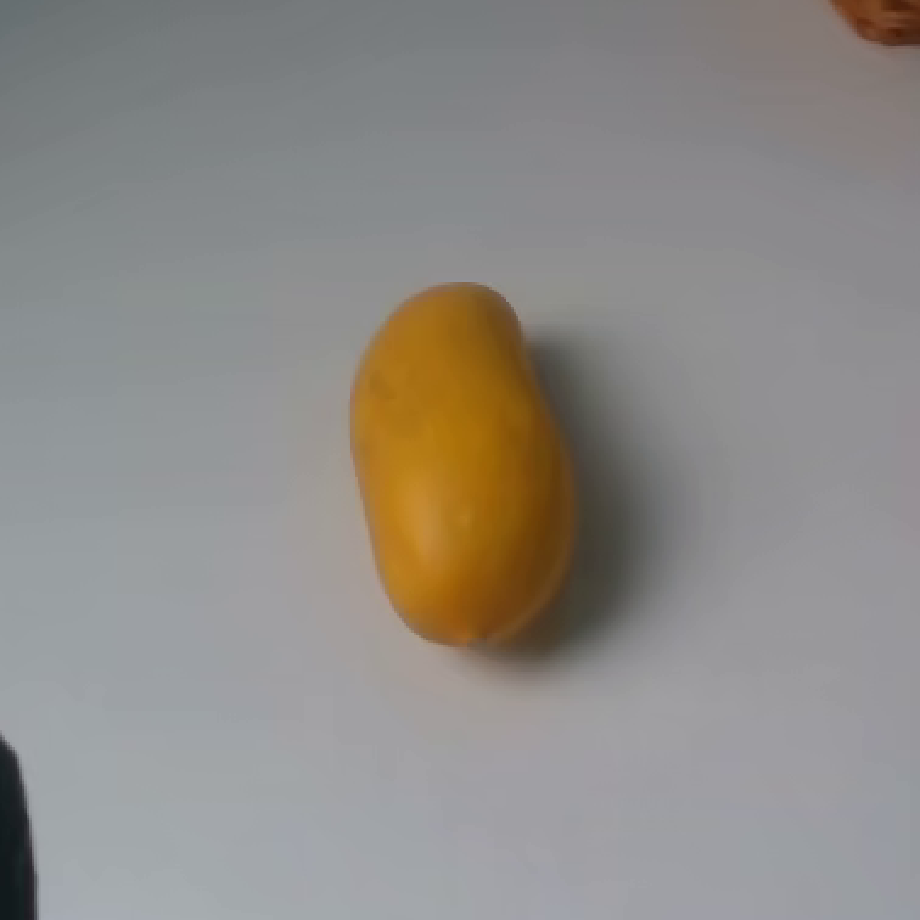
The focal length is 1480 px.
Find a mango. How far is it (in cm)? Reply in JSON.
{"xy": [461, 466], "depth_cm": 39.5}
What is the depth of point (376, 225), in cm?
53.7
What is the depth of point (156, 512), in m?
0.46
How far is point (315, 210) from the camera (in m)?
0.54
